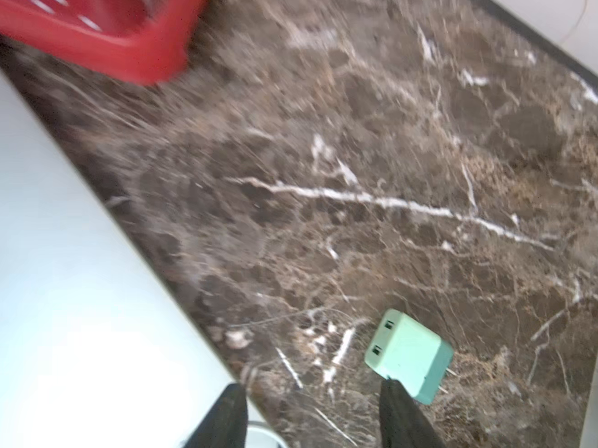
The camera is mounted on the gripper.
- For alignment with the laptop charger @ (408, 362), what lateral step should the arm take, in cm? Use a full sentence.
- In the left-right direction, the laptop charger @ (408, 362) is displaced from the claw by 6.2 centimetres right.
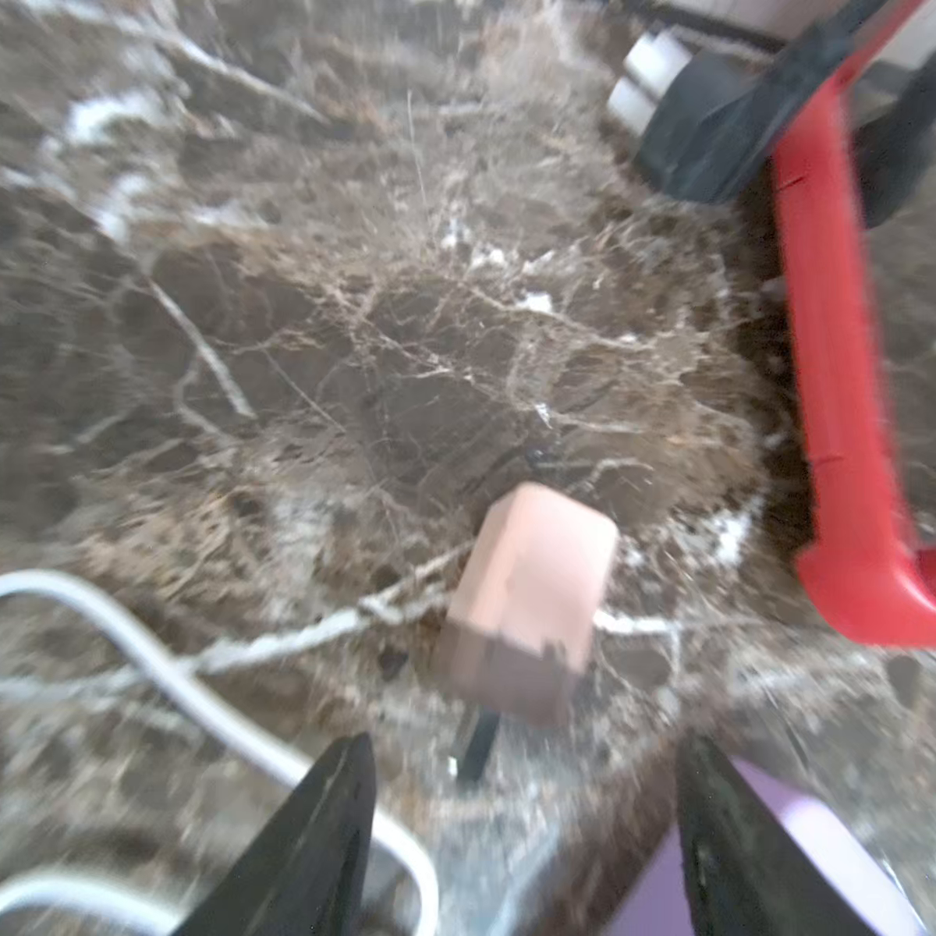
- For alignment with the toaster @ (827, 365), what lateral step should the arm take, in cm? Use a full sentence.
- In the left-right direction, the toaster @ (827, 365) is displaced from the claw by 9.0 centimetres right.
